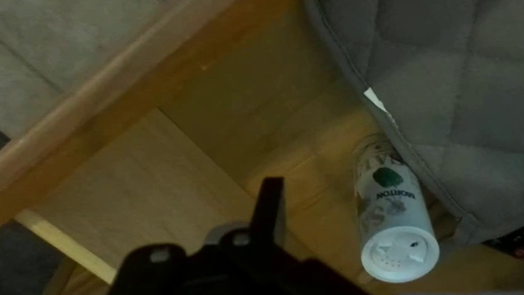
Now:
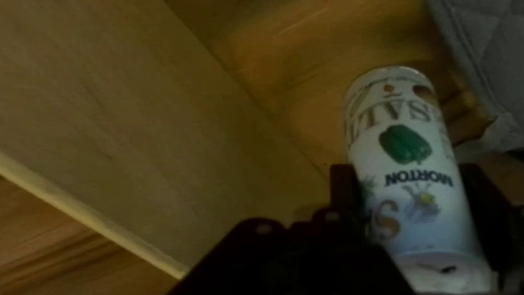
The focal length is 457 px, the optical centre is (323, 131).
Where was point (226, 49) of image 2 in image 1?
[254, 185]
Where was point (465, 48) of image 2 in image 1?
[424, 170]
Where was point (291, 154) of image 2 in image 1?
hidden
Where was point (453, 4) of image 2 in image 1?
[409, 141]
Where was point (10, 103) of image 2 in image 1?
[120, 241]
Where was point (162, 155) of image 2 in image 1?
hidden
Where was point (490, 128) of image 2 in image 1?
[459, 226]
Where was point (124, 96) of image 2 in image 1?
[186, 229]
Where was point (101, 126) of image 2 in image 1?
hidden
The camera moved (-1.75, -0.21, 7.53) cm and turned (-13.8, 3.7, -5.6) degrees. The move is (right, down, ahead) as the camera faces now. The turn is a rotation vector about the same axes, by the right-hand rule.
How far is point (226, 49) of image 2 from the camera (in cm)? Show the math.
Match in image 1: (254, 185)
Lens distortion: small
With the camera's turn undone = (254, 185) rotated by (13.8, -3.7, 5.6) degrees = (224, 66)
Parallax in y = 66 − 49 = 17 px
Pixels from centre = 66 − 131 = -65 px
Depth = (focal length × move down − pixels from centre × move ahead) / parallax = (457 × (-0.21) − (-65) × 7.53) / 17 = (-95.97 − (-489.45)) / 17 = 393.48 / 17 = 23.1 cm
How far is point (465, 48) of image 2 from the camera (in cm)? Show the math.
Match in image 1: (424, 170)
Lens distortion: small
With the camera's turn undone = (424, 170) rotated by (13.8, -3.7, 5.6) degrees = (395, 68)
Parallax in x = 395 − 465 = -70 px
Pixels from centre = 395 − 323 = 72 px
Depth = (focal length × move right − pixels from centre × move ahead) / parallax = (457 × (-1.75) − 72 × 7.53) / (-70) = (-799.75 − 542.16) / (-70) = -1341.91 / (-70) = 19.2 cm
